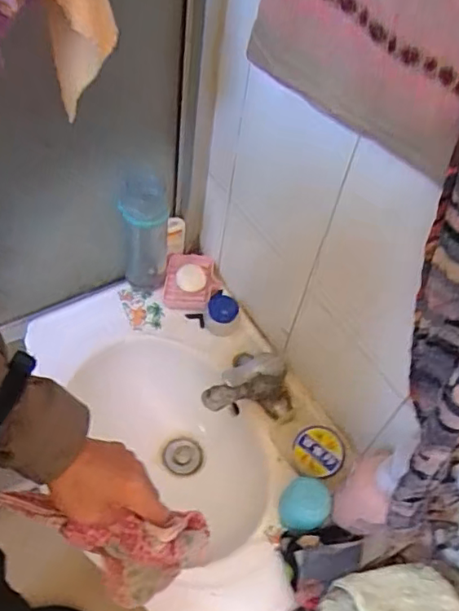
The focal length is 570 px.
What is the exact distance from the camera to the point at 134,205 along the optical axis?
2.782 ft

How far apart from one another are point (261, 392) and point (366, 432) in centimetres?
15.9

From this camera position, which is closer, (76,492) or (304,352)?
(76,492)

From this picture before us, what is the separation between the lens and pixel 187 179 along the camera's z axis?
96.8 cm

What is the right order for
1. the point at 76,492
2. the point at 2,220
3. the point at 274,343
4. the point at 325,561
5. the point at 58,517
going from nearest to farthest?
1. the point at 76,492
2. the point at 58,517
3. the point at 325,561
4. the point at 2,220
5. the point at 274,343

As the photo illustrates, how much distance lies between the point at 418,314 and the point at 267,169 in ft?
1.13

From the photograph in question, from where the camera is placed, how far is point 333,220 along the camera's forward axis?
73.8 centimetres

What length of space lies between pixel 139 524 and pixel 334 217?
434mm

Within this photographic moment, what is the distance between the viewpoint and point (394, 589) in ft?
2.15

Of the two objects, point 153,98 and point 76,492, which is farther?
point 153,98

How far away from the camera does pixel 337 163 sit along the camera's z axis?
68.0cm

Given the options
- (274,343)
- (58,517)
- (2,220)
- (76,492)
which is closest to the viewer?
(76,492)

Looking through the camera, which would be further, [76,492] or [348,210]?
[348,210]

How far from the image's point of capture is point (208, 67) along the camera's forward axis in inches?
32.84

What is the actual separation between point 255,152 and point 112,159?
204 millimetres

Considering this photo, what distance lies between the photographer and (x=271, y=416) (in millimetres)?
862

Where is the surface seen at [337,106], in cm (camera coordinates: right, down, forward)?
(10.3, -19.2, 57.7)

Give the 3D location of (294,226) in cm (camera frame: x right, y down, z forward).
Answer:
(9.2, -11.3, 84.1)

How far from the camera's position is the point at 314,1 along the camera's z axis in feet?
1.79

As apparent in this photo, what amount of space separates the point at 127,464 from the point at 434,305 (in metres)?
0.33

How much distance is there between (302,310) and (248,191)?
0.661ft

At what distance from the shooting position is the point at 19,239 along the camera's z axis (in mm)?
841

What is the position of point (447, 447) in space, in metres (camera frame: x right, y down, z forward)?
(0.199, 0.131, 0.531)
